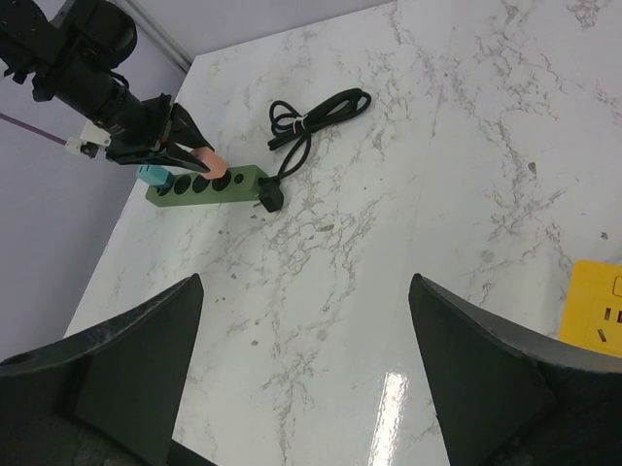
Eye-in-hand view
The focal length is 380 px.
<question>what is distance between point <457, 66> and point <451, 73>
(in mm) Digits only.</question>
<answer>11</answer>
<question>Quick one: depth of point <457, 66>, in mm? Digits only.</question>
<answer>488</answer>
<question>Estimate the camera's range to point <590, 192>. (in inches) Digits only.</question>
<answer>13.9</answer>
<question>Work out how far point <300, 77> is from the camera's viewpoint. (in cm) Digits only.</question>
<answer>64.0</answer>
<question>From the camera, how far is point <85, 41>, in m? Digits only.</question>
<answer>0.400</answer>
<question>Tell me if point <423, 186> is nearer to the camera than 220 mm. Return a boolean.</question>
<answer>False</answer>
